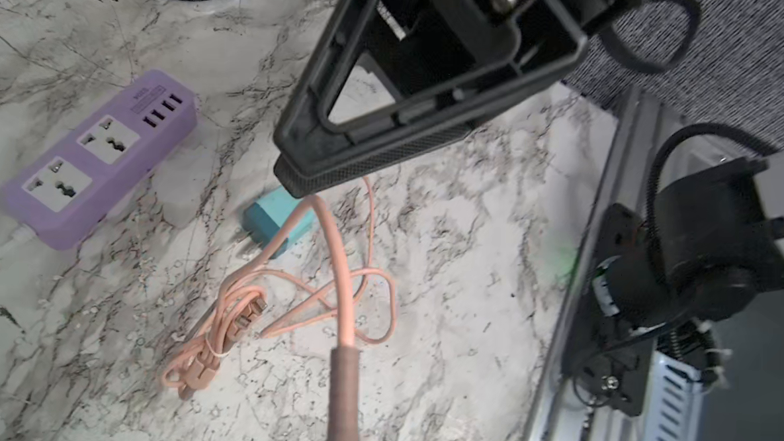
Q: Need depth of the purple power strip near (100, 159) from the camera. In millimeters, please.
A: 333
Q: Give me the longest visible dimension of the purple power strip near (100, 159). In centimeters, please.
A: 15.7
